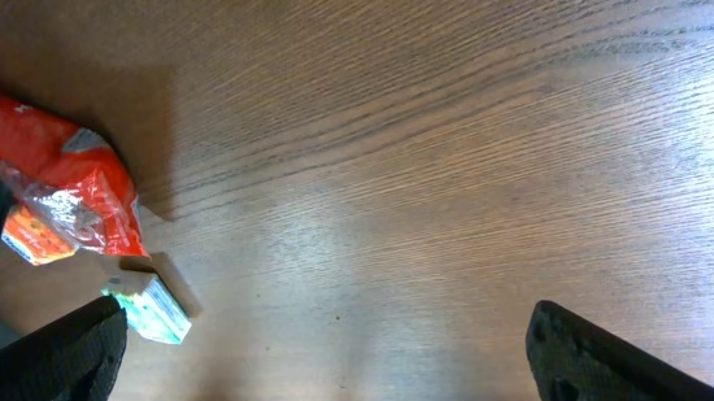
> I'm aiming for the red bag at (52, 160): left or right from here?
Left
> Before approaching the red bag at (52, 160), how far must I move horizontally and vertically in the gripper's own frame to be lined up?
Left by 169 millimeters, down by 32 millimeters
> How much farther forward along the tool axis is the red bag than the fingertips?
Approximately 164 millimeters
